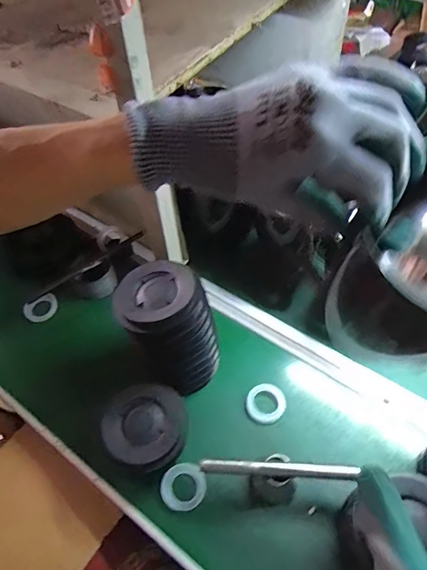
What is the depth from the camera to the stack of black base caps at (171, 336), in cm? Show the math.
Edge pixels: (127, 274), (210, 380)
Actual size parallel to the image plane ≈ 20.1 cm
Apparent size = sqrt((210 - 127)^2 + (380 - 274)^2) = 135 px
Focal length ≈ 410 px
Distance from the camera = focal length * actual size / apparent size = 410 * 20.1 / 135 = 61.0 cm
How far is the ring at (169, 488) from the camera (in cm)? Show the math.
Edge pixels: (184, 462), (183, 512)
Actual size parallel to the image plane ≈ 6.8 cm
Apparent size = sqrt((184 - 183)^2 + (512 - 462)^2) = 50 px
Distance from the camera = focal length * actual size / apparent size = 410 * 6.8 / 50 = 55.8 cm
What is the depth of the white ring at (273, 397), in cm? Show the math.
Edge pixels: (244, 404), (286, 404)
Actual size parallel to the image plane ≈ 6.4 cm
Apparent size = 286 - 244 = 42 px
Distance from the camera = focal length * actual size / apparent size = 410 * 6.4 / 42 = 62.5 cm
